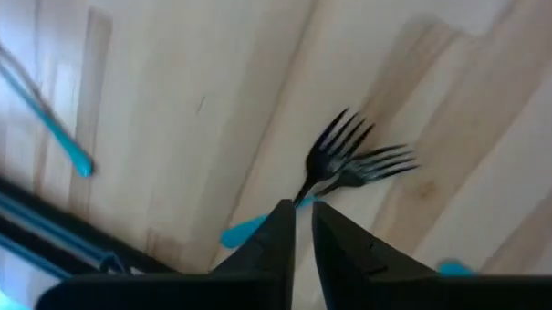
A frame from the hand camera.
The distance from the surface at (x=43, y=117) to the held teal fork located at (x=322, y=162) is 0.260 m.
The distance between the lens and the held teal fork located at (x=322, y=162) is 0.219 m.
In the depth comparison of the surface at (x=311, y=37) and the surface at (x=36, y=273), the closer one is the surface at (x=311, y=37).
